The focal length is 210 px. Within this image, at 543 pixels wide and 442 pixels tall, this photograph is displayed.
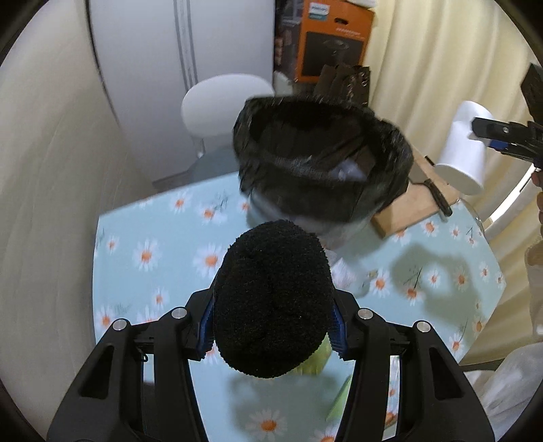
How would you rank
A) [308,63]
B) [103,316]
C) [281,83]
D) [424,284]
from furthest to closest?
[281,83] → [308,63] → [424,284] → [103,316]

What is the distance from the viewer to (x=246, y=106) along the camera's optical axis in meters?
0.272

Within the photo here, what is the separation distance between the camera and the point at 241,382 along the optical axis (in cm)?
23.3

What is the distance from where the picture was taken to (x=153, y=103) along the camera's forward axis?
0.925 metres

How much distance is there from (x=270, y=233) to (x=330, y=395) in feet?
0.982

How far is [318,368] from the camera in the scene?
0.224 metres

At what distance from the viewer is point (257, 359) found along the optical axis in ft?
0.224

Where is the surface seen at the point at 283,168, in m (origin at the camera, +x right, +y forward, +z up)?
(0.013, 0.209, 0.054)

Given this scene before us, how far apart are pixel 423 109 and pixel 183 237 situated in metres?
1.087

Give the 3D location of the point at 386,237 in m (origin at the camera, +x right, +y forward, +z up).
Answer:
(0.235, 0.377, -0.032)

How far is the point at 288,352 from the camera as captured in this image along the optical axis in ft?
0.222

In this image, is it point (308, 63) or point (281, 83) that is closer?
point (308, 63)

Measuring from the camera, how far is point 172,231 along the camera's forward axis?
0.373 metres

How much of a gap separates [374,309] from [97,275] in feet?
1.731

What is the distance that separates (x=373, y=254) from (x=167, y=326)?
1.220ft

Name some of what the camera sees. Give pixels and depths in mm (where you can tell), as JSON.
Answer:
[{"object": "white chair", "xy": [224, 102], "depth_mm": 765}, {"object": "black fuzzy sponge", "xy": [272, 303], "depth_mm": 74}, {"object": "table", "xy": [153, 258], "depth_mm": 338}, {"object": "cup", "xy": [465, 150]}, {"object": "black bag", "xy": [322, 163], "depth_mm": 425}]

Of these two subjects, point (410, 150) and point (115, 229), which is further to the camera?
point (115, 229)

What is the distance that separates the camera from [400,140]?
244 mm
